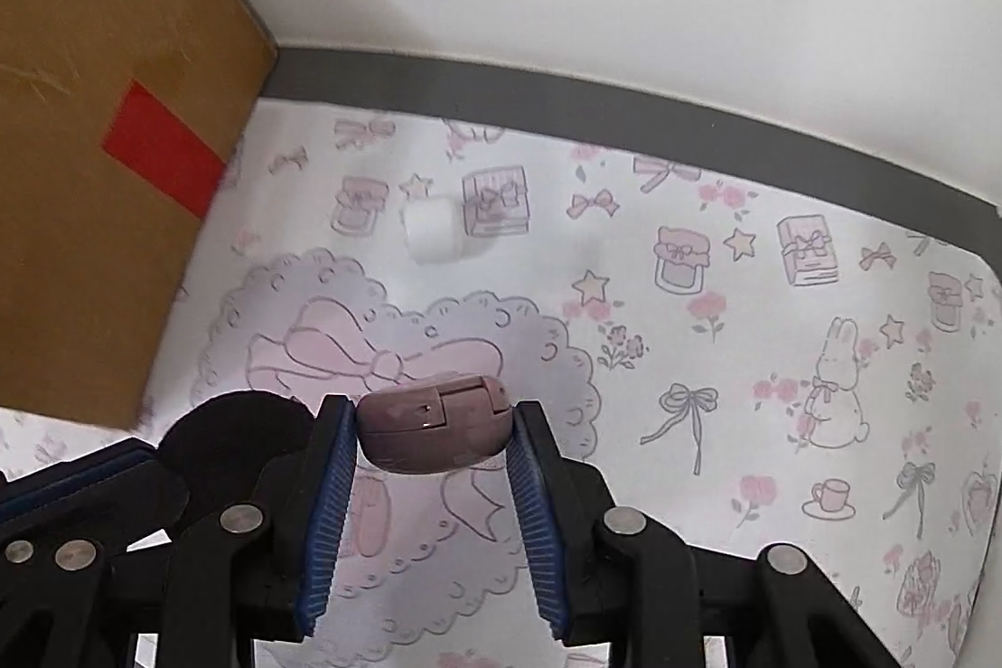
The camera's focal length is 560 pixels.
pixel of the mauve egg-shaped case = [431, 429]
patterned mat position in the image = [831, 261]
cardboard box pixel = [9, 207]
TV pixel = No TV in view.
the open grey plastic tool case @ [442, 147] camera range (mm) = Open grey plastic tool case not found.
